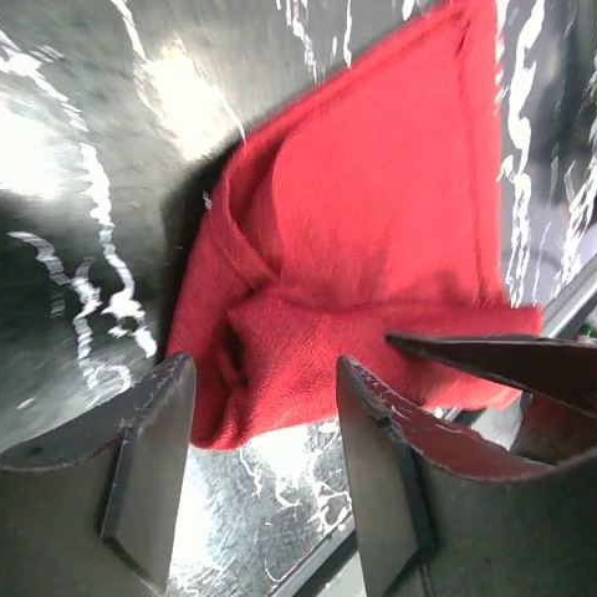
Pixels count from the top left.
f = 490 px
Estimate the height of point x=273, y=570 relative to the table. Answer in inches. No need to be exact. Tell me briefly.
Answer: It's 0 in up.
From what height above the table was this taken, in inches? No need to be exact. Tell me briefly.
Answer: The camera is at 5 in.
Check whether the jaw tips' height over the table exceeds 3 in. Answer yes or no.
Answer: no
